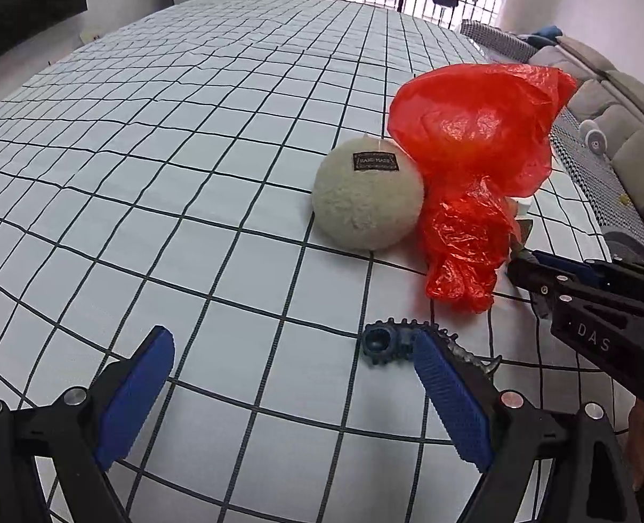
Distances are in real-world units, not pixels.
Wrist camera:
From the spot at pixel column 353, row 277 to the spot at pixel column 151, row 66 it is 15.0 in.
Measured from the camera, the spot at pixel column 151, row 66 is 12.8 in away.
The spot at pixel column 355, row 17 appears at a camera distance of 23.6 in.
